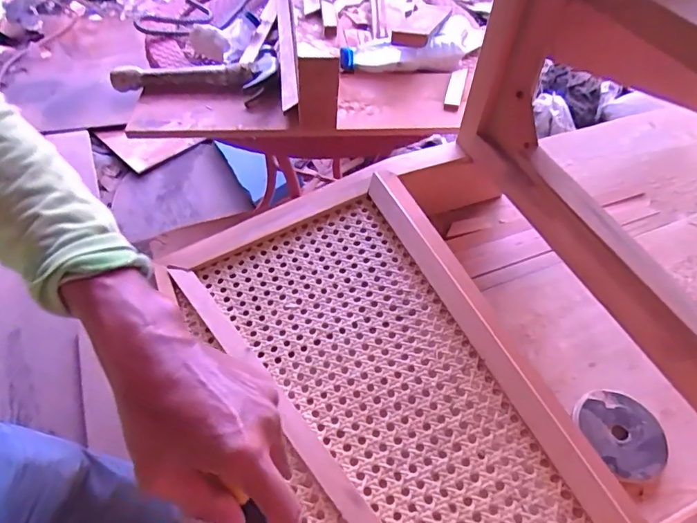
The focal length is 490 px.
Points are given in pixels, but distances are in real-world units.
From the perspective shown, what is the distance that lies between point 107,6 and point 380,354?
2465mm

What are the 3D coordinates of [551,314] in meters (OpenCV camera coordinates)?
(0.242, 0.063, 0.588)

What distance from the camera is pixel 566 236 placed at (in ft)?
1.679

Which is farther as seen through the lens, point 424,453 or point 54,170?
point 424,453

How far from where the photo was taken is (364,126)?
0.663 meters

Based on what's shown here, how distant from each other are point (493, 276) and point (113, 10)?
2.376m

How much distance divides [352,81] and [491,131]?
0.767 ft

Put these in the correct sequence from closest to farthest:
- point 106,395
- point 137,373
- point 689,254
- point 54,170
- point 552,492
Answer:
point 137,373 < point 54,170 < point 552,492 < point 689,254 < point 106,395

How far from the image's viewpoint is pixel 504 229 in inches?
27.03

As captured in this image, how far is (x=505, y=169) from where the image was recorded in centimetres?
57.4

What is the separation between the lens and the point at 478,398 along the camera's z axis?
0.441 meters

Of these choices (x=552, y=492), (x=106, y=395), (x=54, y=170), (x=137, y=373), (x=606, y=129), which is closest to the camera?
(x=137, y=373)

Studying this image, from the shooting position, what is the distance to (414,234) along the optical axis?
0.552 metres

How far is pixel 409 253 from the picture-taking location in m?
0.542

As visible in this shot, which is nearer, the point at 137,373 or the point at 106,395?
the point at 137,373

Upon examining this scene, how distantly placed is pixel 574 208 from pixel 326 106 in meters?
0.319

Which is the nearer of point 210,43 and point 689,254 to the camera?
point 689,254

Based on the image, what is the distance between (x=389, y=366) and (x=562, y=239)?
0.743 feet

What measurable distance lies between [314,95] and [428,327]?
32.2 cm

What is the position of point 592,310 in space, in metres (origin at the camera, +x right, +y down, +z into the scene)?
(0.292, 0.059, 0.590)

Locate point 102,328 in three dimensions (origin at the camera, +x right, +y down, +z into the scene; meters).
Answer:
(-0.149, 0.041, 0.299)

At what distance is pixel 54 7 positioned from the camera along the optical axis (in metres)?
2.007

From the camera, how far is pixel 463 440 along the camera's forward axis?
1.391 feet
